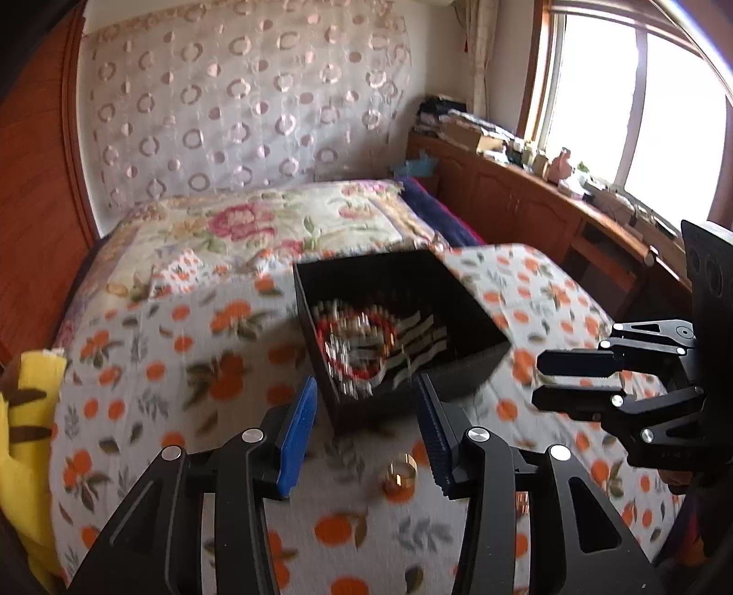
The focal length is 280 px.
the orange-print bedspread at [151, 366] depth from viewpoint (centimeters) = 19.0
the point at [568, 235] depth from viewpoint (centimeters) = 103.6
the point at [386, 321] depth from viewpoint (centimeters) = 24.4
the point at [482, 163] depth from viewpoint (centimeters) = 139.7
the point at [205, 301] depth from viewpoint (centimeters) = 25.4
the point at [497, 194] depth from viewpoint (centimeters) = 137.7
